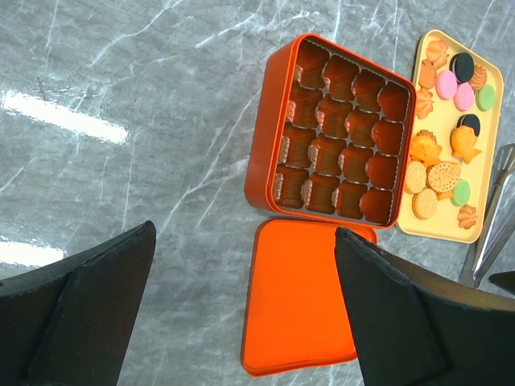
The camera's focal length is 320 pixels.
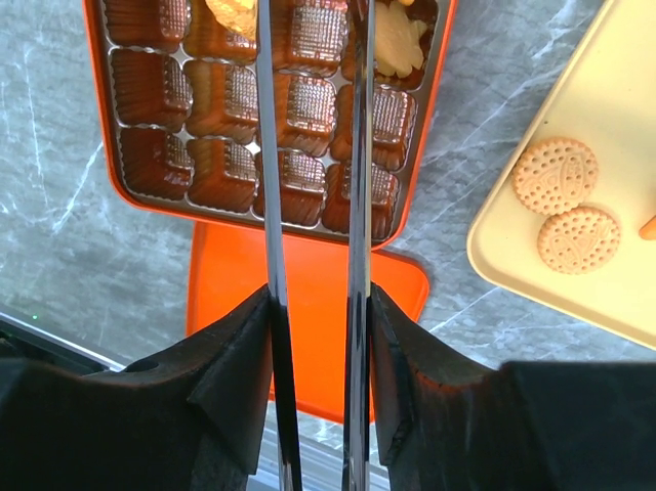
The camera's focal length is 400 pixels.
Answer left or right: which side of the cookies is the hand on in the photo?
left
